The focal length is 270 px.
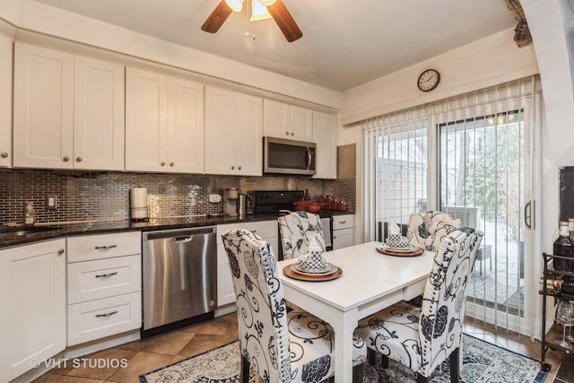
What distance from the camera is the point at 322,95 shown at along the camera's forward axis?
3467mm

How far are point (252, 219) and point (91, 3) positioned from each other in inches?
81.2

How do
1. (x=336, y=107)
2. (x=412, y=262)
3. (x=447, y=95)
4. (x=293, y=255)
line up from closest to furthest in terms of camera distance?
(x=412, y=262) < (x=293, y=255) < (x=447, y=95) < (x=336, y=107)

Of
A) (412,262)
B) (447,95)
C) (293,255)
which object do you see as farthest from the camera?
(447,95)

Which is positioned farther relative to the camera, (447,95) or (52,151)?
(447,95)

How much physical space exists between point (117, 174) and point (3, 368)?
152cm

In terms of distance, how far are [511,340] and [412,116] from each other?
2.16 metres

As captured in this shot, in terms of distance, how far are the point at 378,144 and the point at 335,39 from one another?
1.36 meters

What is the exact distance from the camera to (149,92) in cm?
238

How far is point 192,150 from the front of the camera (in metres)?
2.61

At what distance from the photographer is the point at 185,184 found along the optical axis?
2861 millimetres

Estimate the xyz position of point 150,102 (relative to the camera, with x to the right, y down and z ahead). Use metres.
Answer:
(-1.21, -0.79, 2.38)

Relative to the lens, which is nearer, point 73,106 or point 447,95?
point 73,106

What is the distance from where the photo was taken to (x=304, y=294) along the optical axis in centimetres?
130

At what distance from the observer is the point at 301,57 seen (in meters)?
2.68

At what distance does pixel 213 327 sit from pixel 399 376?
152cm

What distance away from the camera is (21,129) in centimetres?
189

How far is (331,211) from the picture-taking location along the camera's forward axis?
361 cm

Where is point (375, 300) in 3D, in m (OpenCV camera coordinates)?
(0.42, 0.52, 1.28)

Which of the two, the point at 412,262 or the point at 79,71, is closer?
the point at 412,262

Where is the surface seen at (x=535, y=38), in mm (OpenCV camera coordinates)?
(1612, -993, 1743)

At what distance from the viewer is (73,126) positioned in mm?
2070

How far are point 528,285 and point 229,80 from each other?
3.16 m
